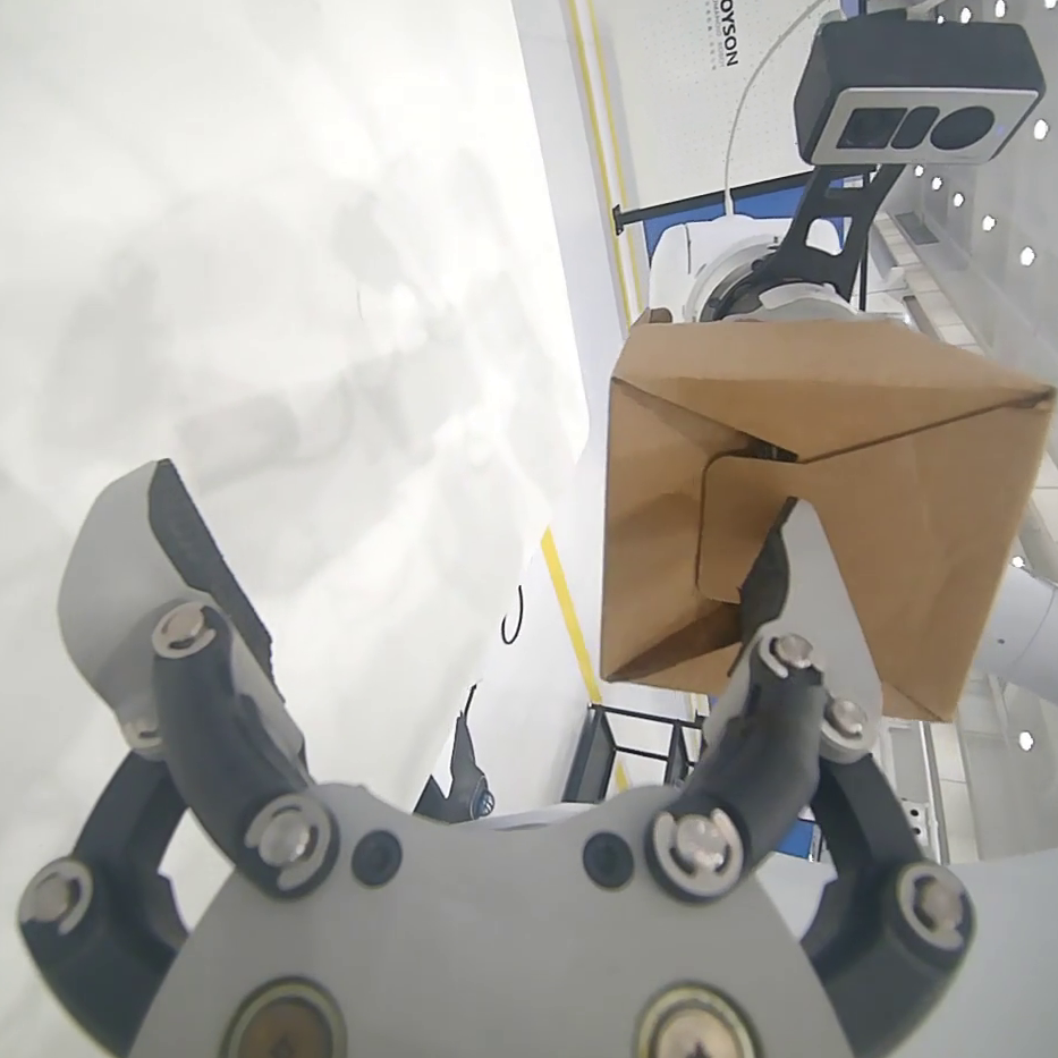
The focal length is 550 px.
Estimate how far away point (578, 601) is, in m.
2.381
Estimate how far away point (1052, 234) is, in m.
4.279
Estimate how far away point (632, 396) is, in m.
0.126
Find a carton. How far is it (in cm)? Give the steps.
Pixel: (881, 459)
Edges: (607, 477), (1018, 530)
Size in the image = √((1018 − 607)² + (530 − 477)²) = 414 px
Actual size ≈ 8.7 cm
Depth = focal length × actual size / size in the image = 550 × 8.7 / 414 = 11.6 cm
